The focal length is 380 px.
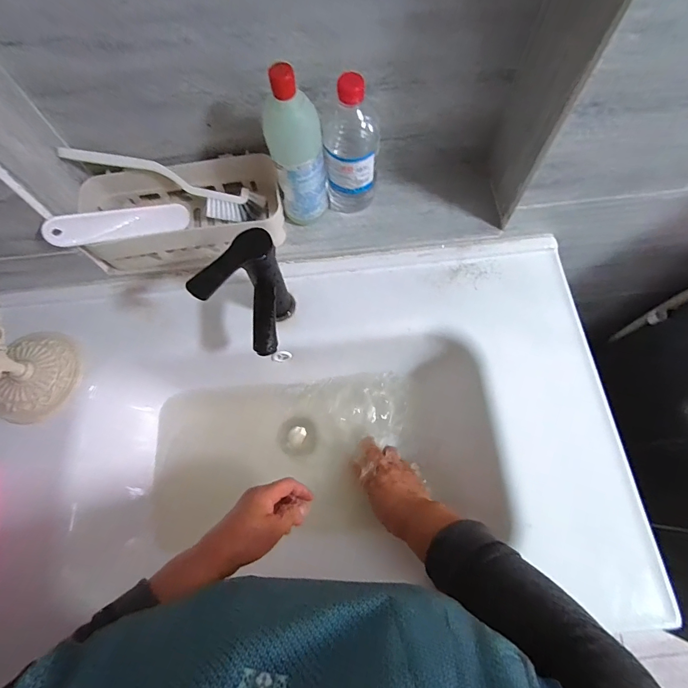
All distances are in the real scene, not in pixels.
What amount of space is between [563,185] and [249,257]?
0.381 metres

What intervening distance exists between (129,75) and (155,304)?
0.280 meters

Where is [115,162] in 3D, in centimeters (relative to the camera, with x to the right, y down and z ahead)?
(-30.3, -24.1, 50.9)

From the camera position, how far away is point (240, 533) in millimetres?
390

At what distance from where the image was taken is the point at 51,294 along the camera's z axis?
21.73 inches

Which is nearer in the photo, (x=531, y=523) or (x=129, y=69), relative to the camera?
(x=129, y=69)

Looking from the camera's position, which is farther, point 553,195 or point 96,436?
point 96,436

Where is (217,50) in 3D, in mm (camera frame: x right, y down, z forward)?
(-134, -311, 407)

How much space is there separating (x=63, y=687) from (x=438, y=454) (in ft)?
1.503

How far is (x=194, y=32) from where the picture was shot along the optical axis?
15.38 inches

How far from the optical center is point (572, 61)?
0.358 metres

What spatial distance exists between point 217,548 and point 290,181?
0.411m

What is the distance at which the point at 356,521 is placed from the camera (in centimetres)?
51.2

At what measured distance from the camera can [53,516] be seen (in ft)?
1.589

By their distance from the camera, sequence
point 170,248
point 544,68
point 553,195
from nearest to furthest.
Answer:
point 544,68 < point 553,195 < point 170,248

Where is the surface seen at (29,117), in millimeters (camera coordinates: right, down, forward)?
(-357, -258, 437)

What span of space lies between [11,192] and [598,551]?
2.578ft

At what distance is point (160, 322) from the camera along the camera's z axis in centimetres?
56.7

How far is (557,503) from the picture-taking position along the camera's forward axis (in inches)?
20.24

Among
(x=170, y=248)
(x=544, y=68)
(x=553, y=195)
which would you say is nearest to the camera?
(x=544, y=68)

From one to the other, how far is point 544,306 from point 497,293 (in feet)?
0.212

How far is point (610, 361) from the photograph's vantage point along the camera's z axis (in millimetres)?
829
